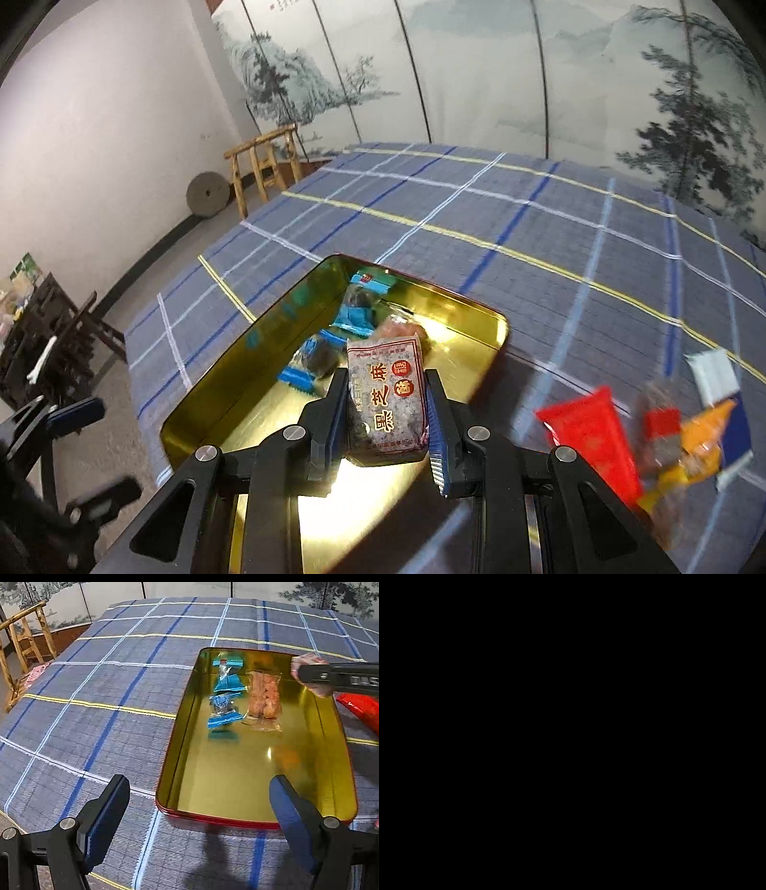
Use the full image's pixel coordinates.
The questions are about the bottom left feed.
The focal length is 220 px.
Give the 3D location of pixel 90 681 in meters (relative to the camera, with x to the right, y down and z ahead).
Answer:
(-0.179, -0.094, 0.363)

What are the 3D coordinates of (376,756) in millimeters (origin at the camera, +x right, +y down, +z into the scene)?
(245, 33, 218)

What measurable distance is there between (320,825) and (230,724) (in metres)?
0.212

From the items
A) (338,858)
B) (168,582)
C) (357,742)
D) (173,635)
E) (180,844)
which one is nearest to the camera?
(338,858)

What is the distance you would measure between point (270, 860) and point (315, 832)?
13.3 centimetres

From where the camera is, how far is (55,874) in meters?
0.052

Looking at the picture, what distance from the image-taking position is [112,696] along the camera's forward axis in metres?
0.331

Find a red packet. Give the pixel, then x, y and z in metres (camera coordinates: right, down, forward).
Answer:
[368, 716], at (0.257, -0.024, 0.245)

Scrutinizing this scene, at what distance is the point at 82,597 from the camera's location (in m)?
1.176

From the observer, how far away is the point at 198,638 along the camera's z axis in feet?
1.371

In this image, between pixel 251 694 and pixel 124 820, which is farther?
pixel 251 694

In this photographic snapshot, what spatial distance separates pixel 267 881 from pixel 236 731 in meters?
0.177

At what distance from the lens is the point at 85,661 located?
16.29 inches

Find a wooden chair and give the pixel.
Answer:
(24,647)

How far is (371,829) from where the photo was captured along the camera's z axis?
167 mm

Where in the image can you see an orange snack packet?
[265, 697]

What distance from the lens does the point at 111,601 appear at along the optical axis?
1156 mm

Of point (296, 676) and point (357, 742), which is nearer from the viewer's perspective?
point (296, 676)

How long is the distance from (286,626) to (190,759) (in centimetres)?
40.1

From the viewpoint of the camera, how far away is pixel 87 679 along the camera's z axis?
1.210 ft
